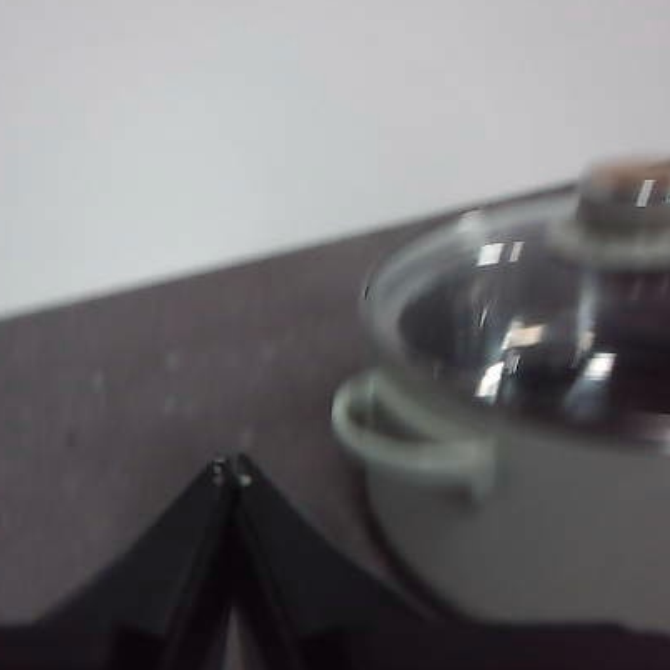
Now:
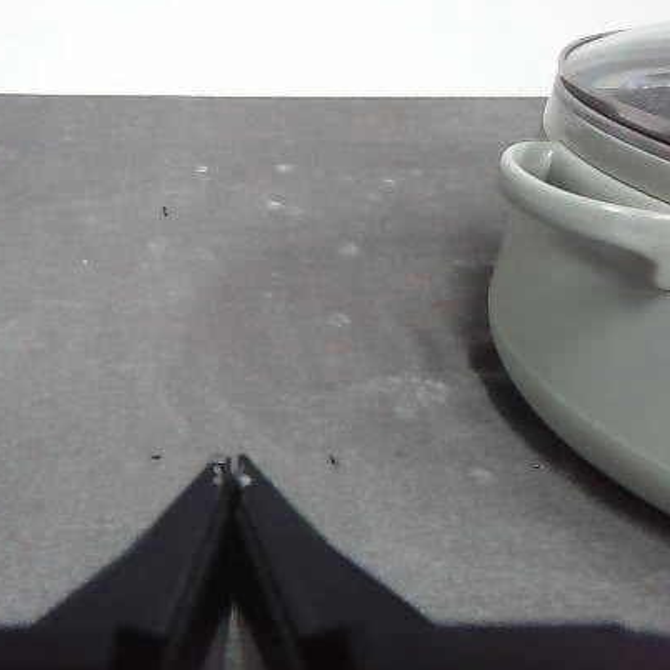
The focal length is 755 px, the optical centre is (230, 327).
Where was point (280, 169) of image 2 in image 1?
[170, 363]
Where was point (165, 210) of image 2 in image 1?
[72, 439]
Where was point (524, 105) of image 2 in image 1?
[370, 240]
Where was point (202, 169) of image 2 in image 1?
[99, 381]
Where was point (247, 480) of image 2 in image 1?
on the gripper
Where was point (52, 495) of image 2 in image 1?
out of view
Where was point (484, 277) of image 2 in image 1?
hidden
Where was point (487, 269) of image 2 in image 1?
hidden
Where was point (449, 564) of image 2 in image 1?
out of view
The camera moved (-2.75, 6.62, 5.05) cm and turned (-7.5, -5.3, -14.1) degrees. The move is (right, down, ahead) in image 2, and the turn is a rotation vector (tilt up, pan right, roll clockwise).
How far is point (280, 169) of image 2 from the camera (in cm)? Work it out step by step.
In image 1: (170, 363)
Lens distortion: small
Without the rotation = (170, 363) rotated by (7.5, 5.3, 14.1) degrees = (244, 258)
Shift in y = 258 - 169 = 89 px
Pixels from centre = 258 - 327 = -69 px
Depth = (focal length * move down - pixels from centre * move ahead) / shift = (755 * 6.62 - (-69) * 5.05) / 89 = (4998.1 - (-348.45)) / 89 = 5346.55 / 89 = 60.1 cm
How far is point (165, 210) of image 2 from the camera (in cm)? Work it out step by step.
In image 1: (72, 439)
Lens distortion: small
Without the rotation = (72, 439) rotated by (7.5, 5.3, 14.1) degrees = (134, 307)
Shift in y = 307 - 210 = 97 px
Pixels from centre = 307 - 327 = -20 px
Depth = (focal length * move down - pixels from centre * move ahead) / shift = (755 * 6.62 - (-20) * 5.05) / 97 = (4998.1 - (-101)) / 97 = 5099.1 / 97 = 52.6 cm
